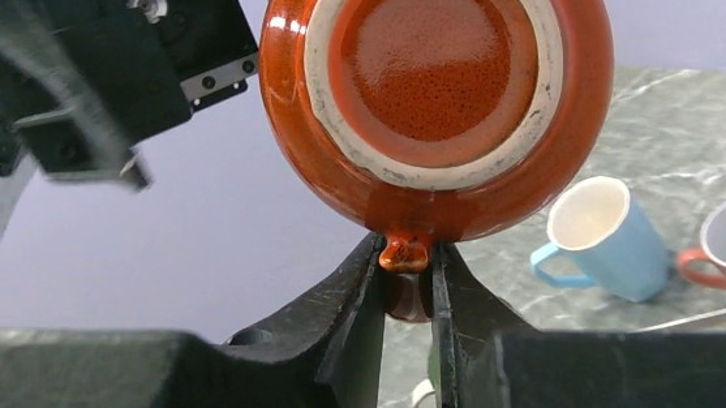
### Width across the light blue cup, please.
Approx. 10.9 cm

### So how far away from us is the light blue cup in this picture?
Approx. 44.4 cm

